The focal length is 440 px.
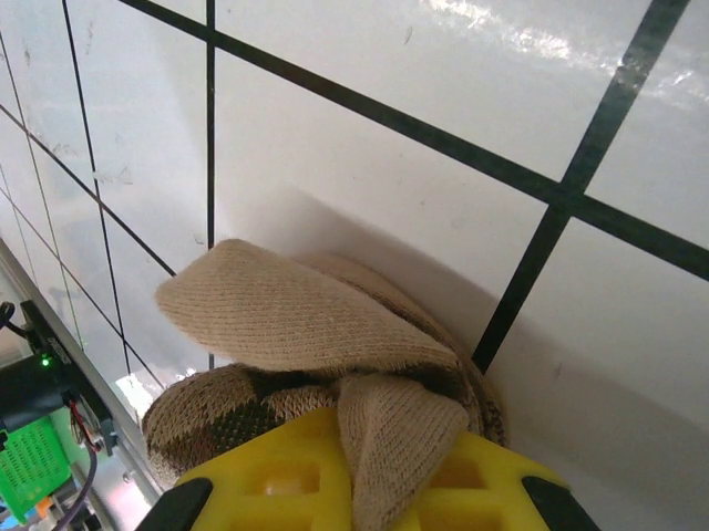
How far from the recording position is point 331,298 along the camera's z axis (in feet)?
0.28

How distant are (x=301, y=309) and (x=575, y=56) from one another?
59mm

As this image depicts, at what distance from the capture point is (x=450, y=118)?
78 mm

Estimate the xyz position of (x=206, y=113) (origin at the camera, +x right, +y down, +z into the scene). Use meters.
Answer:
(-0.044, -0.047, 0.129)

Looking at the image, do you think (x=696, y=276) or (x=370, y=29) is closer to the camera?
(x=696, y=276)

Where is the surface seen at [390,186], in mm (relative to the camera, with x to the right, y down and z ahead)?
(8, -18, 93)

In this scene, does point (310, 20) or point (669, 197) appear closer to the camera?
point (669, 197)

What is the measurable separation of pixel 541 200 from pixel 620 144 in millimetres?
14

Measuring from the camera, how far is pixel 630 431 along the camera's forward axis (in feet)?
0.25

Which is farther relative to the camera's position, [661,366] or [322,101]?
[322,101]

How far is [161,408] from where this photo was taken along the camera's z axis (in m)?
0.10

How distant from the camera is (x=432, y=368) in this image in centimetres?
8.3

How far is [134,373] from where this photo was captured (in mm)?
290

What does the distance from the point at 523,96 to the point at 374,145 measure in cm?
3.2

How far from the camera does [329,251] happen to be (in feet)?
0.37

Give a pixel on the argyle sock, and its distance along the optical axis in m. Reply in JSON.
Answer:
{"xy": [300, 321], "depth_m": 0.080}

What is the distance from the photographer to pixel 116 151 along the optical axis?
0.18 meters

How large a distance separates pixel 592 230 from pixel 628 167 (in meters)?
0.01
